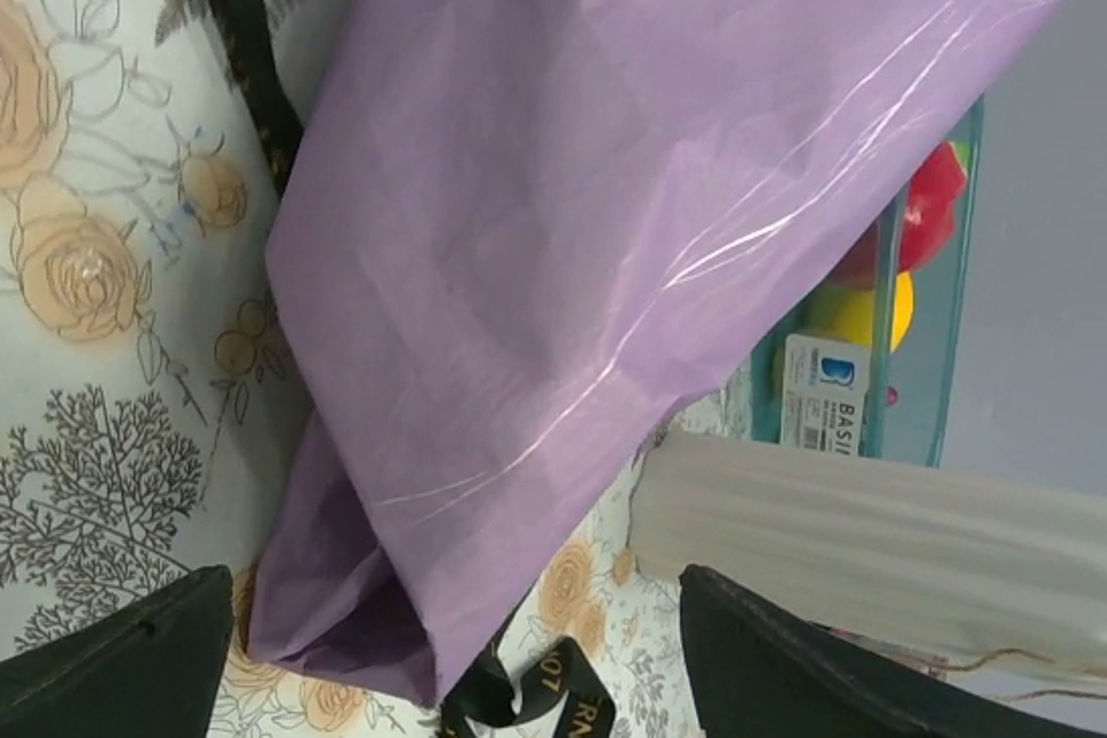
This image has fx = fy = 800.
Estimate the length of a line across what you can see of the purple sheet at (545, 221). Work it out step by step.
True span ≈ 12.0 cm
Opposite edges: (343, 39), (721, 381)
Span in pixels = sqrt((721 - 343)^2 + (381 - 39)^2) = 510 px
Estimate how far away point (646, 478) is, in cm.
40.2
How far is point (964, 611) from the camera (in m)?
0.317
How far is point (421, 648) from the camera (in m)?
0.208
